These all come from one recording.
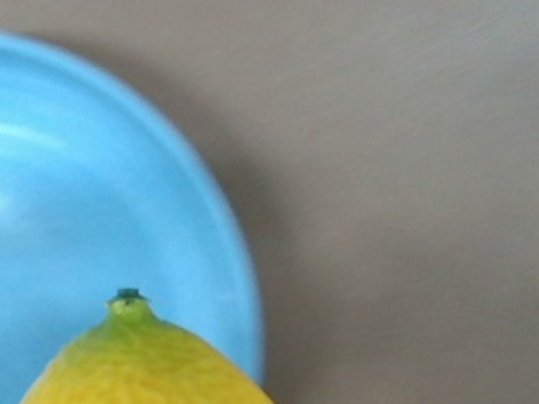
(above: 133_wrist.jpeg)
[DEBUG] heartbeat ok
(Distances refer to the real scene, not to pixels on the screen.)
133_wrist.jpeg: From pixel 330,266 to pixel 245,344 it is 40 millimeters.
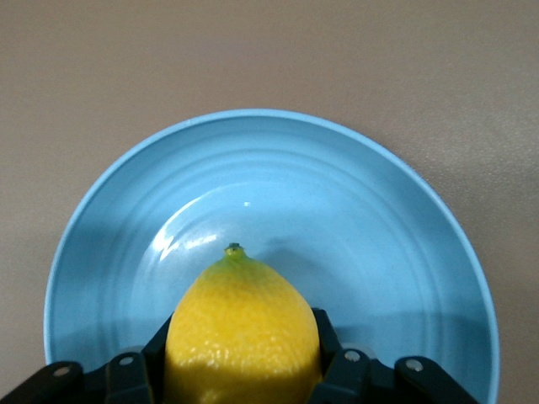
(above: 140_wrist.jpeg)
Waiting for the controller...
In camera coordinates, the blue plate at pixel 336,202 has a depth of 149 millimeters.
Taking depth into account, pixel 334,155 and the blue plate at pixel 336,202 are 22 millimeters apart.
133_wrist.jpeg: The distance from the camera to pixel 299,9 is 224 millimeters.
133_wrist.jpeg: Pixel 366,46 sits 224 millimeters from the camera.
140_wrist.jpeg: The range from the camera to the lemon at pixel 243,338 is 106 millimeters.
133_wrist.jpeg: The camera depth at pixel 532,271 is 231 millimeters.
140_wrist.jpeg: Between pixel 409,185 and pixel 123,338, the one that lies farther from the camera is pixel 123,338.
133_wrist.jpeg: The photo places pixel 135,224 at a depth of 225 millimeters.
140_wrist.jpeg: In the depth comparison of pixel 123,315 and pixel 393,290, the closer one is pixel 393,290.
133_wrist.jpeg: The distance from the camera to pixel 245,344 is 216 millimeters.
